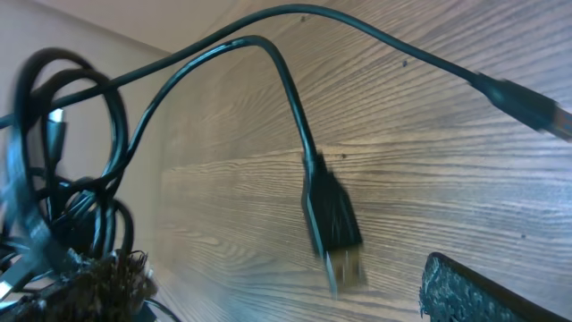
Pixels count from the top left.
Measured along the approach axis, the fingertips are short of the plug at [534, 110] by 5.6 in.
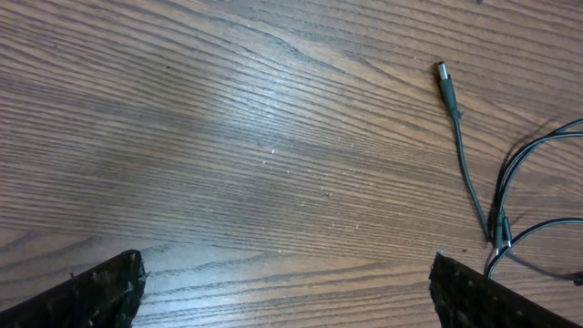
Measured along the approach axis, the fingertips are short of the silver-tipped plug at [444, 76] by 7.1 in.
